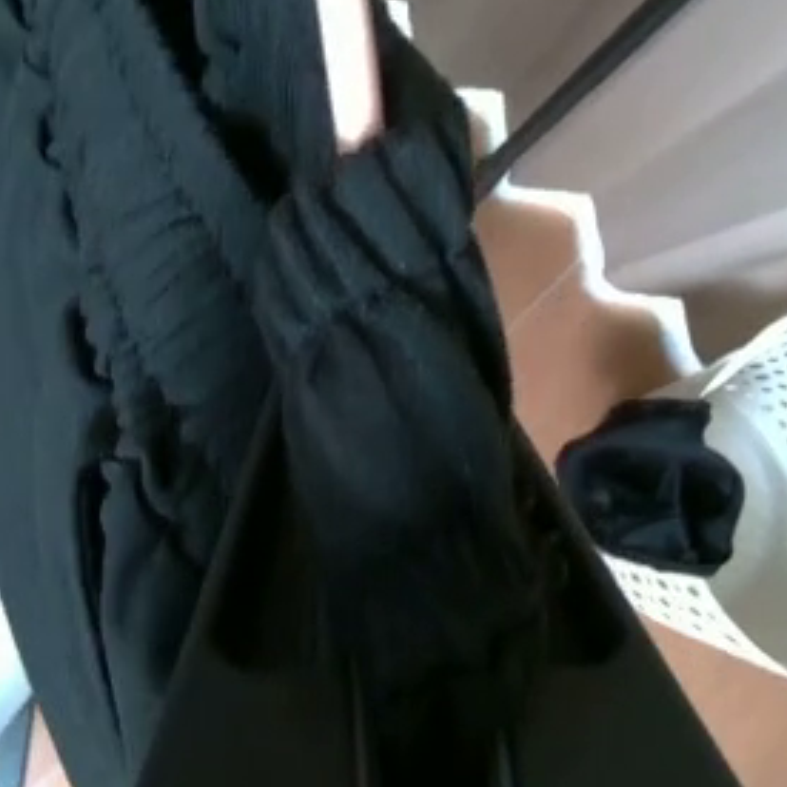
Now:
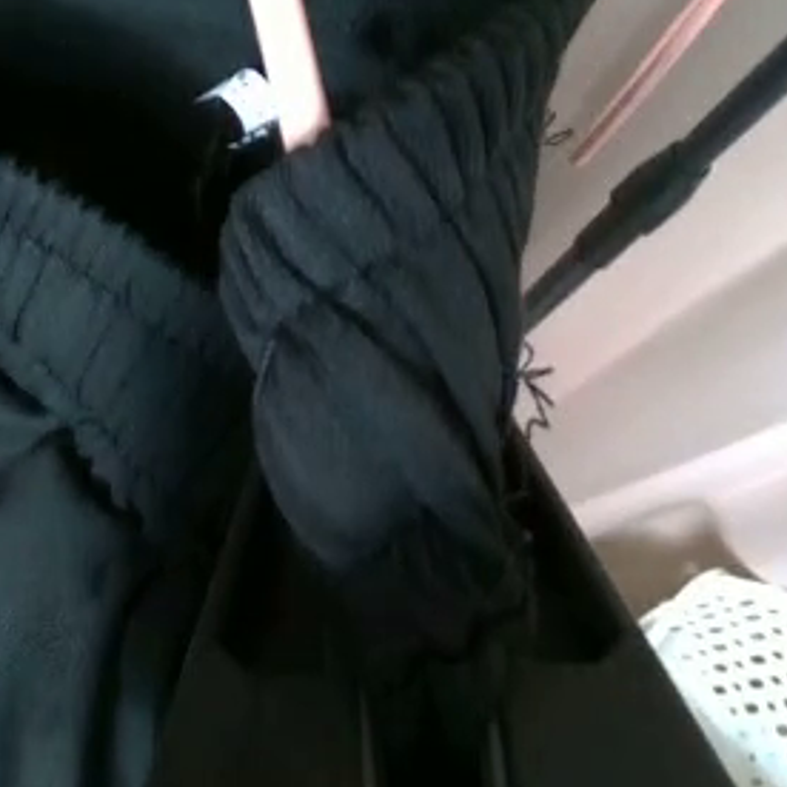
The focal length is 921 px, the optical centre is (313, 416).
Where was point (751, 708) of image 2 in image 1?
out of view
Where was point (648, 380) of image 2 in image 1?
[777, 116]
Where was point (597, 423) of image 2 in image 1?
[717, 161]
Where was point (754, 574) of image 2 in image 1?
out of view
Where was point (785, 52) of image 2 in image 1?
out of view
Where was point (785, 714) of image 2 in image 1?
out of view
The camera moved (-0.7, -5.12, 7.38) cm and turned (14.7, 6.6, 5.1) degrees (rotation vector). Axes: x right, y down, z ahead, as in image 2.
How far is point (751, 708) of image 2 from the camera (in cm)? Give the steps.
Match in image 1: out of view, so can't triangulate
Depth by eye ≈ 111.7 cm
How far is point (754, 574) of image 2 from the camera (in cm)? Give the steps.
Match in image 1: out of view, so can't triangulate
Depth by eye ≈ 100.9 cm
